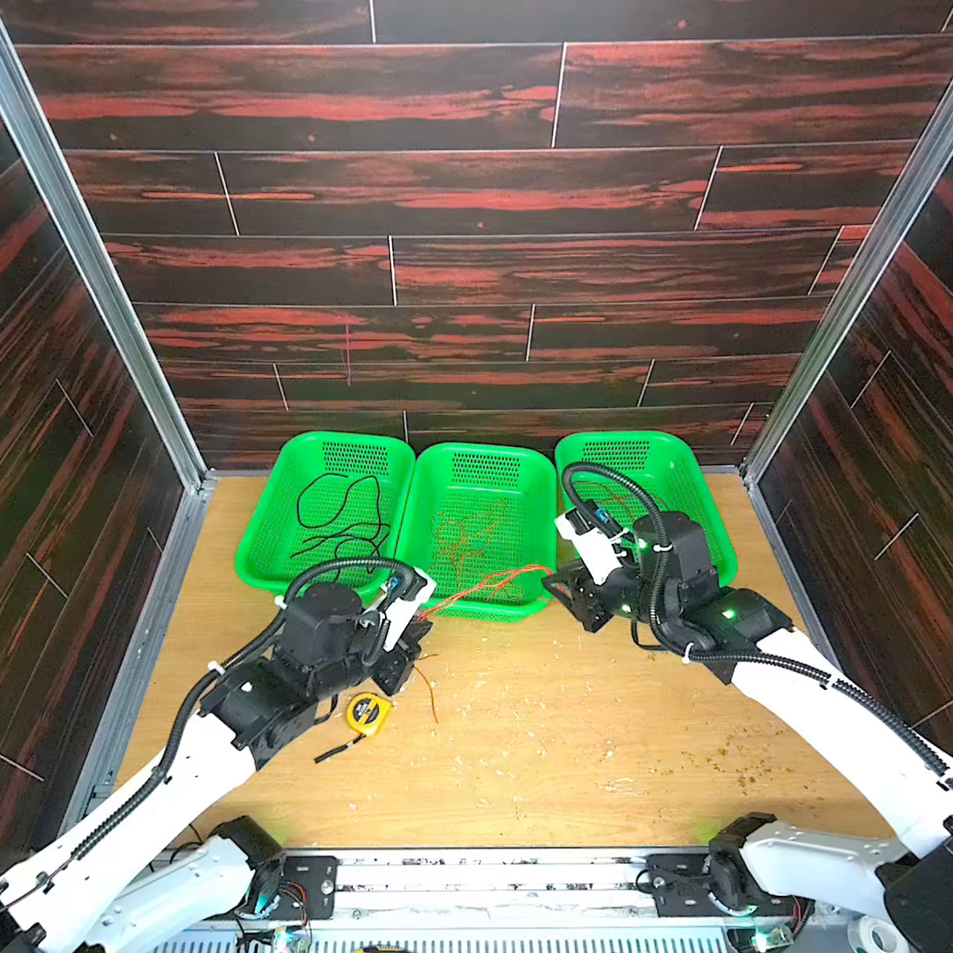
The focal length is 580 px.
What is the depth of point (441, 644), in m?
0.988
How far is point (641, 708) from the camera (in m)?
0.914
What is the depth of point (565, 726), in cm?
89.4
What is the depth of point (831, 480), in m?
1.010
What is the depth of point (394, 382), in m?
1.058
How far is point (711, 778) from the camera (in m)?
0.848
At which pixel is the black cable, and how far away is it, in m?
(341, 534), 1.120 m
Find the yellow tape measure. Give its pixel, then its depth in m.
(368, 713), 0.885 m
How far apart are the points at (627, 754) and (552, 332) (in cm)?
68.2
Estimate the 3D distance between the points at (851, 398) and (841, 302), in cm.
15.3
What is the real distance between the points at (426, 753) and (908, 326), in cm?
93.8
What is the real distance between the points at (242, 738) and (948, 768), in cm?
54.5
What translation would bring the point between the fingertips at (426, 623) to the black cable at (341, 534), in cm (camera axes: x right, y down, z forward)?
-17.8, -11.3, 37.6
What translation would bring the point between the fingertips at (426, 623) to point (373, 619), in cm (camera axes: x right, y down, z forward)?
-5.8, -1.8, -8.0
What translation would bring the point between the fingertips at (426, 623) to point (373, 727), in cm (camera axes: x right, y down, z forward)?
-8.5, 17.7, 13.5
